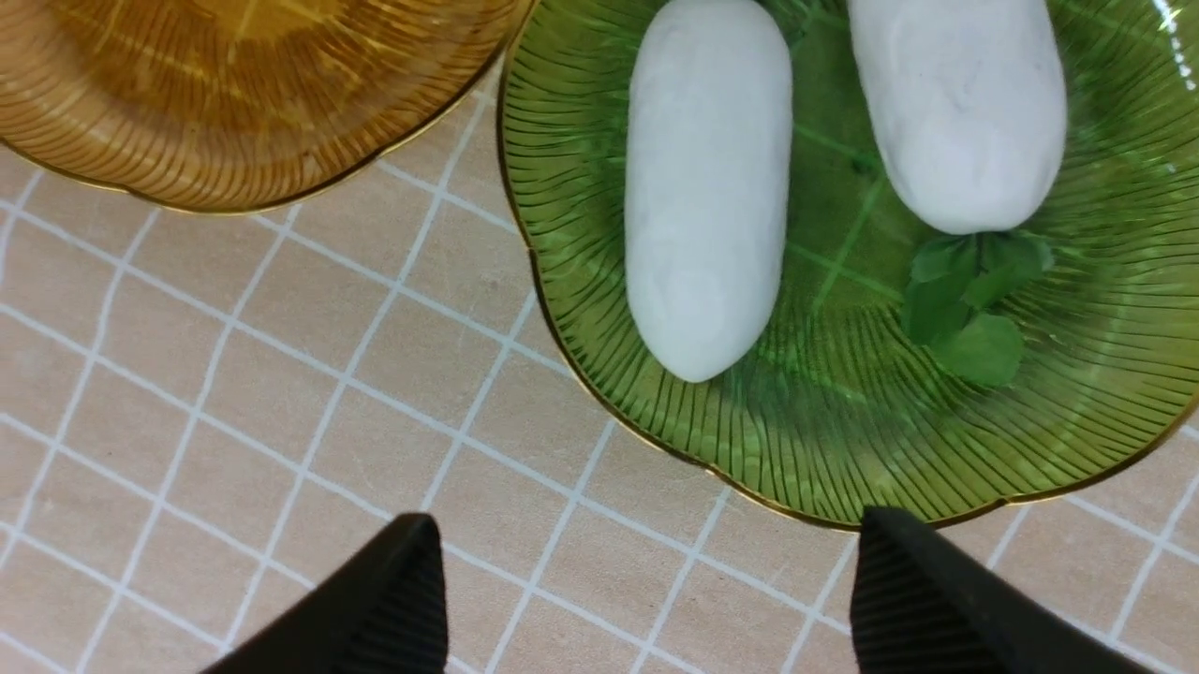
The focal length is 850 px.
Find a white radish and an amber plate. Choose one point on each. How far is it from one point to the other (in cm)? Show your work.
White radish: pixel (709, 96), depth ≈ 26.4 cm
Amber plate: pixel (210, 106), depth ≈ 32.4 cm
Gap in the image plane ≈ 18.4 cm
Depth gap = 32.4 − 26.4 = 6.0 cm
Straight-line distance = √(gap in the image plane² + depth gap²) = √(18.4² + 6.0²) = 19.4 cm
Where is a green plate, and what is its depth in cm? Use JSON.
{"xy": [838, 429], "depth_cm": 30.7}
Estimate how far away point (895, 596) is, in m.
0.10
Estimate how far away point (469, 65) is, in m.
0.29
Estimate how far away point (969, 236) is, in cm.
28.8
